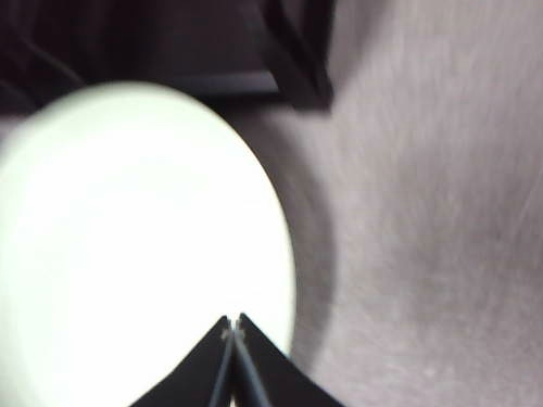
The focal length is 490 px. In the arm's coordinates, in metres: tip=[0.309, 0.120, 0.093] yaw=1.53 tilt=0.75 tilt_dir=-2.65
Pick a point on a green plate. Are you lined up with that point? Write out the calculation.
Green plate: pixel (118, 256)
Where the gripper would land if lowered vertically: (319, 341)
Offset right in the picture ≈ -0.104 m
Offset up in the picture ≈ 0.044 m
Picture right, in the arm's axes = (cos(yaw), sin(yaw)) = (cos(1.53), sin(1.53)) = (0.041, 0.999)
Picture up, in the arm's axes = (-sin(yaw), cos(yaw)) = (-0.999, 0.041)
Move = offset right × picture right + offset up × picture up = -0.104 × (0.041, 0.999) + 0.044 × (-0.999, 0.041) = (-0.048, -0.102) m
Target = tip + move = (0.309, 0.120) + (-0.048, -0.102) = (0.261, 0.018) m
Distance to move = √((-0.048)² + (-0.102)²) = 0.113 m
Lined up (within 0.02 m)? 0.113 ≥ 0.02, so no
